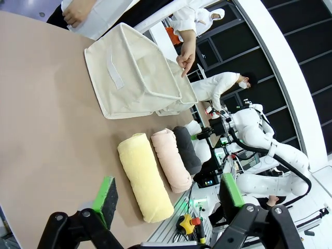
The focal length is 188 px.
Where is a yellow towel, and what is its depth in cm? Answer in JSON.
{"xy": [145, 175], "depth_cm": 42.4}
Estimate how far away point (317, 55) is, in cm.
328.8
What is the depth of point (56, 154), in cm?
29.1
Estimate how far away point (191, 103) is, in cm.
84.1
